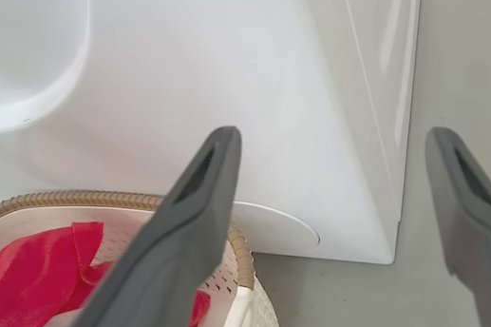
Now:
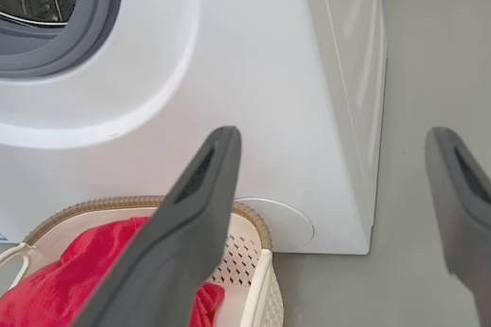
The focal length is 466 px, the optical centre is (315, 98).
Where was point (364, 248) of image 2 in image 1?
[386, 255]
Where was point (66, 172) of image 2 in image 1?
out of view
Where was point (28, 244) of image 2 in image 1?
out of view
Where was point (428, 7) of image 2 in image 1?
out of view
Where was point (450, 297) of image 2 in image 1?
out of view
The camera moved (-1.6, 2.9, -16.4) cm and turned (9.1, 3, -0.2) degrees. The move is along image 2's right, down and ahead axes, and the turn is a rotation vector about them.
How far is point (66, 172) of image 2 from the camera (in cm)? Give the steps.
Match in image 1: out of view, so can't triangulate
Estimated depth: about 53.6 cm
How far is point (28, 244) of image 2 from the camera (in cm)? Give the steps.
Match in image 1: out of view, so can't triangulate
Estimated depth: about 52.3 cm
